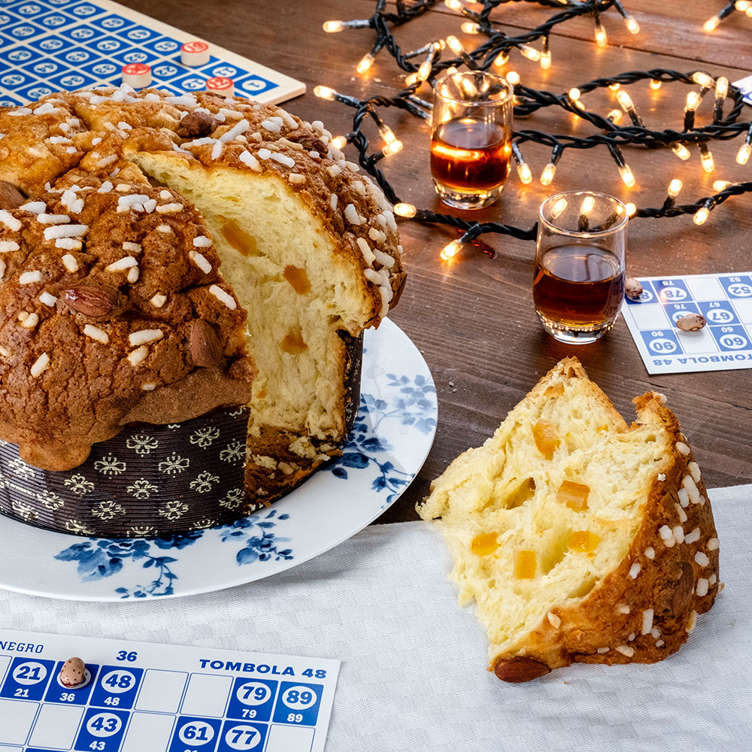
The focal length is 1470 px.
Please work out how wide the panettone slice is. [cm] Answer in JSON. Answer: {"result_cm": 10.1}
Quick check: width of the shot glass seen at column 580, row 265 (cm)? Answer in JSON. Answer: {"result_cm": 4.2}
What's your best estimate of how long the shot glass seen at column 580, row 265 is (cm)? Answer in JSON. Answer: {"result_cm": 7.3}
